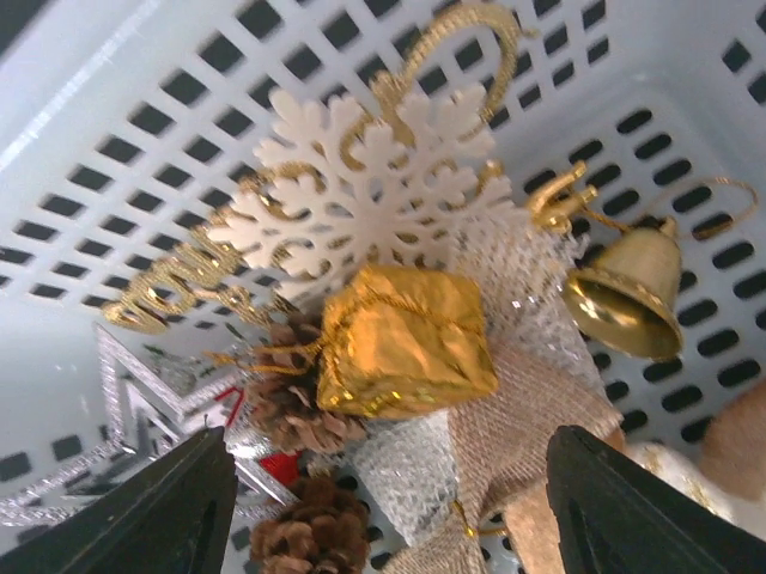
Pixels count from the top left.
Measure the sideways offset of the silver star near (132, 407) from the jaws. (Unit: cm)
7.9 left
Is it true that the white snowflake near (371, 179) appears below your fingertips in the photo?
no
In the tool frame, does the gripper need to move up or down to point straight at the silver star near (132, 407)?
down
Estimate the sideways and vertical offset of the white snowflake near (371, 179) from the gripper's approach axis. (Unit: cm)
0.5 left, 4.4 up
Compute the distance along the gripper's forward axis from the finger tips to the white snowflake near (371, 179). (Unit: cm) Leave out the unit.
4.8
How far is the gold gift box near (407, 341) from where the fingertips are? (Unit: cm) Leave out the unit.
2.5
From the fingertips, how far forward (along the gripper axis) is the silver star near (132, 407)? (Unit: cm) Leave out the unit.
4.0
